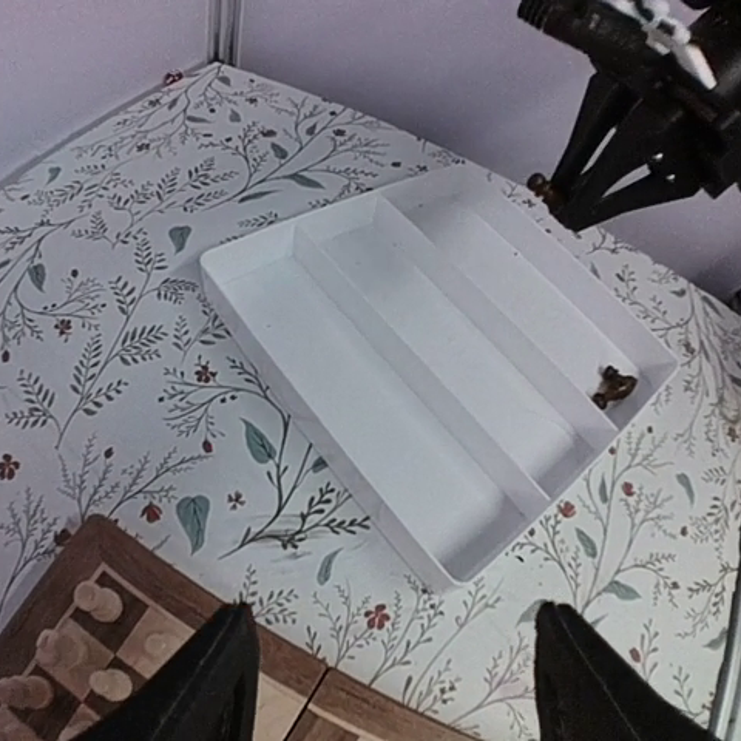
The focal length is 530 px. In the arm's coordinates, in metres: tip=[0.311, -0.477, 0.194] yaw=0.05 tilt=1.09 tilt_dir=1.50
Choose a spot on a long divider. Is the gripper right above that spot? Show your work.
Long divider: pixel (331, 278)
Where the gripper would land: (322, 667)
Offset right in the picture ≈ -0.009 m
Offset up in the picture ≈ 0.252 m
Picture right, in the arm's axes = (cos(yaw), sin(yaw)) = (cos(0.05), sin(0.05)) = (0.999, 0.050)
Picture up, in the arm's axes = (-sin(yaw), cos(yaw)) = (-0.050, 0.999)
Move = offset right × picture right + offset up × picture up = -0.009 × (0.999, 0.050) + 0.252 × (-0.050, 0.999) = (-0.022, 0.251) m
Target = tip + move = (0.311, -0.477) + (-0.022, 0.251) = (0.289, -0.226) m
Length of the move = √((-0.022)² + 0.251²) = 0.252 m
Lined up (within 0.02 m)? 0.252 ≥ 0.02, so no
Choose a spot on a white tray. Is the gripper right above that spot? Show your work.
White tray: pixel (431, 338)
Where the gripper would land: (322, 667)
Offset right in the picture ≈ 0.067 m
Offset up in the picture ≈ 0.223 m
Picture right, in the arm's axes = (cos(yaw), sin(yaw)) = (cos(0.05), sin(0.05)) = (0.999, 0.050)
Picture up, in the arm's axes = (-sin(yaw), cos(yaw)) = (-0.050, 0.999)
Move = offset right × picture right + offset up × picture up = 0.067 × (0.999, 0.050) + 0.223 × (-0.050, 0.999) = (0.056, 0.226) m
Target = tip + move = (0.311, -0.477) + (0.056, 0.226) = (0.367, -0.251) m
Length of the move = √(0.056² + 0.226²) = 0.233 m
Lined up (within 0.02 m)? 0.233 ≥ 0.02, so no
